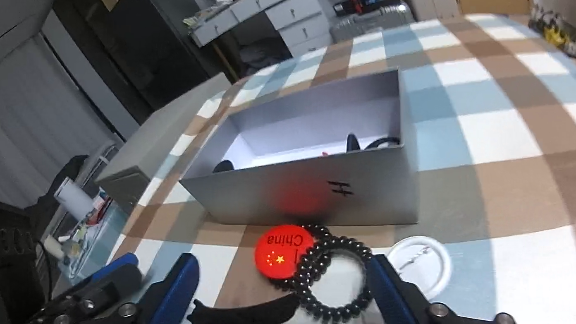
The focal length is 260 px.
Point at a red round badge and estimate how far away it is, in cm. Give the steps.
Pixel: (280, 252)
Edges: (263, 276), (297, 225)
Apparent size = √((297 - 263)² + (276 - 225)²) = 61 px
Actual size ≈ 4.3 cm
Distance from the camera = focal length · actual size / apparent size = 260 · 4.3 / 61 = 18.3 cm
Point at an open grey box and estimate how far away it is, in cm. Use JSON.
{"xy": [319, 194], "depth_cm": 15.8}
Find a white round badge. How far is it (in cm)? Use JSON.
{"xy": [425, 267], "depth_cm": 12.4}
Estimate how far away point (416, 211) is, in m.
0.14
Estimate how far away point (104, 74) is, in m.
2.08
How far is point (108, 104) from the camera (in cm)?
240.4
